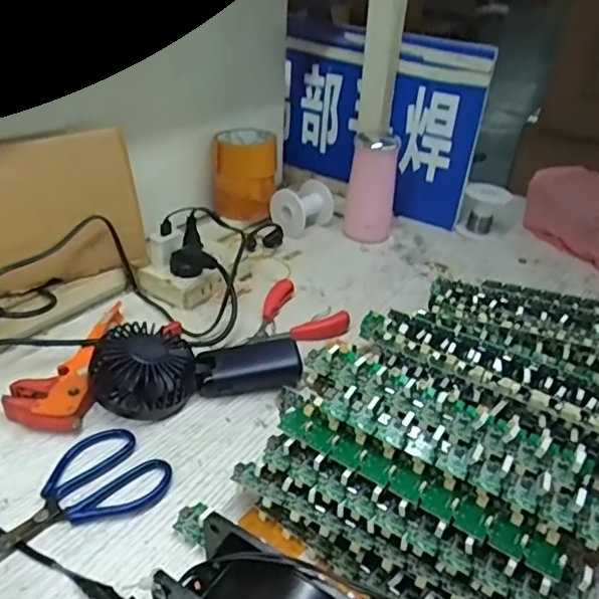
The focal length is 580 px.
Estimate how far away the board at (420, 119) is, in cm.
83.8
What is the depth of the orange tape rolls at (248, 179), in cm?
81.0
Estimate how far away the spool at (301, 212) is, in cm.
80.2
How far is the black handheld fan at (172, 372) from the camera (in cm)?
52.3
